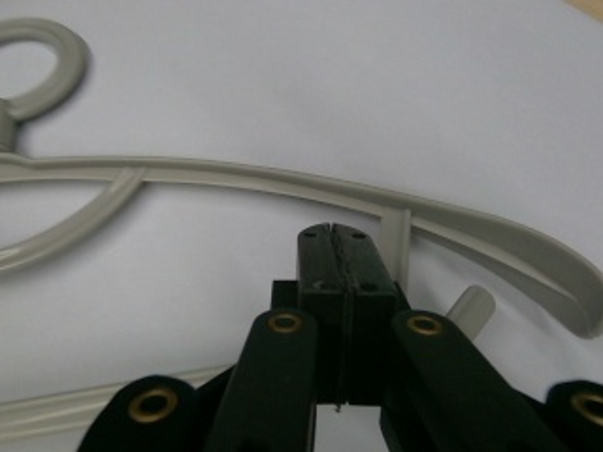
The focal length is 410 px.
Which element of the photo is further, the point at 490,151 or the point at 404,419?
the point at 490,151

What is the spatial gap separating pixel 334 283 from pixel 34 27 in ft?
0.759

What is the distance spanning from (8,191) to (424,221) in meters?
0.179

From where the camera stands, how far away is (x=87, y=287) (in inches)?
6.24

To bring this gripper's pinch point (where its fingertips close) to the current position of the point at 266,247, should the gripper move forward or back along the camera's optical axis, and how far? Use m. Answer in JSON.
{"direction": "forward", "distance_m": 0.054}

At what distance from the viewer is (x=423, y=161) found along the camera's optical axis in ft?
0.607

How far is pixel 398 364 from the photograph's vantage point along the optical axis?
6.9 centimetres

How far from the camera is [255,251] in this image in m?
0.166

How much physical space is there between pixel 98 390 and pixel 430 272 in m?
0.126

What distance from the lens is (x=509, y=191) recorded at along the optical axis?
0.589 feet

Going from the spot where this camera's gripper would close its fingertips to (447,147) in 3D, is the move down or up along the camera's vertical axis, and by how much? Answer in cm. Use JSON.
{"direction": "up", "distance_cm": 4.2}

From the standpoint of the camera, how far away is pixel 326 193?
0.170m

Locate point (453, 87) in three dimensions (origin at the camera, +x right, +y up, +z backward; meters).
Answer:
(0.074, 0.068, -0.202)

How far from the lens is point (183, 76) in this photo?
0.203m

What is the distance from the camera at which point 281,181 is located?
172 mm

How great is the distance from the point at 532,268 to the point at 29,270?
0.631 feet

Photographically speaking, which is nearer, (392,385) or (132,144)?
(392,385)

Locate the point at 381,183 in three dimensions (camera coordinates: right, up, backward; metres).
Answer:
(0.035, 0.019, -0.180)

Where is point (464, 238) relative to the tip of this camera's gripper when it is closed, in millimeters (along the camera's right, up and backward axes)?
(58, 2, -49)

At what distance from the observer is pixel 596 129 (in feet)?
0.633

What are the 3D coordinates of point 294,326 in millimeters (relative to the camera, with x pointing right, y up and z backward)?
(-1, -18, -72)

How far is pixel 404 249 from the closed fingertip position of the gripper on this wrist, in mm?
54

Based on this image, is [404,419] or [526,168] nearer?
[404,419]

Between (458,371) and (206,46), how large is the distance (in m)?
0.203

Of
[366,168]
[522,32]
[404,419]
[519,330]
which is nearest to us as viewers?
[404,419]

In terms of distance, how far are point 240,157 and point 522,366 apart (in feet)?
0.458

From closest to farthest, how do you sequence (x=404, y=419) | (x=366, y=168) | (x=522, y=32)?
(x=404, y=419)
(x=366, y=168)
(x=522, y=32)
